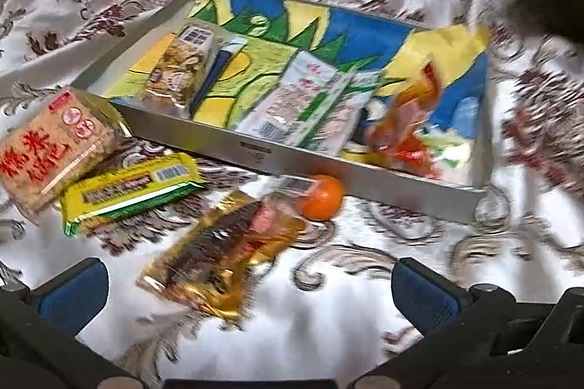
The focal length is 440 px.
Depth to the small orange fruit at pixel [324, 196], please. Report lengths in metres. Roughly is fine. 0.29 metres or so.
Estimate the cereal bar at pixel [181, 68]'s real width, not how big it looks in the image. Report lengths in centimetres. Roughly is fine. About 5 centimetres across.
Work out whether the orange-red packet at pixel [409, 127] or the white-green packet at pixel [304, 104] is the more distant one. The more distant is the white-green packet.
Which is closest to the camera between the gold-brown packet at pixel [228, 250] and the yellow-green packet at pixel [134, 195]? The nearer one is the gold-brown packet.
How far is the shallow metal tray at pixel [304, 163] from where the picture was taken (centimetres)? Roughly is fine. The shallow metal tray at pixel [304, 163] sits about 31 centimetres away.
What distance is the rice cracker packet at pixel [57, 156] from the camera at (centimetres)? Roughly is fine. I'd estimate 32 centimetres.
